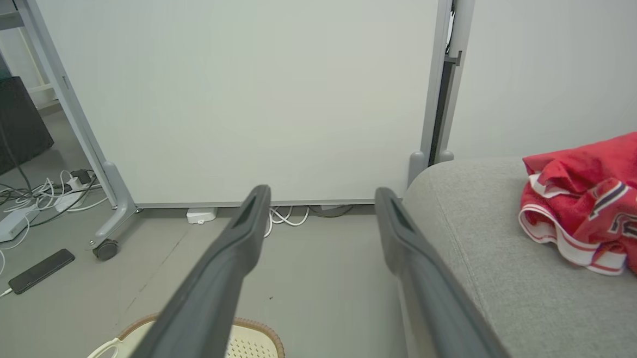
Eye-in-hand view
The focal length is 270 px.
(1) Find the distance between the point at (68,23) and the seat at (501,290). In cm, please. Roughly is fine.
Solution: 100
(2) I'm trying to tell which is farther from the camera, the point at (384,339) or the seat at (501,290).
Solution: point at (384,339)
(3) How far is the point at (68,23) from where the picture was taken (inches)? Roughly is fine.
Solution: 25
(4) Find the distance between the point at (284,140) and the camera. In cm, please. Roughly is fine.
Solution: 75
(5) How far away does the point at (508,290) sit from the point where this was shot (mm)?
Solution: 237
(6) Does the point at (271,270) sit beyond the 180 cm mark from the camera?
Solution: No.
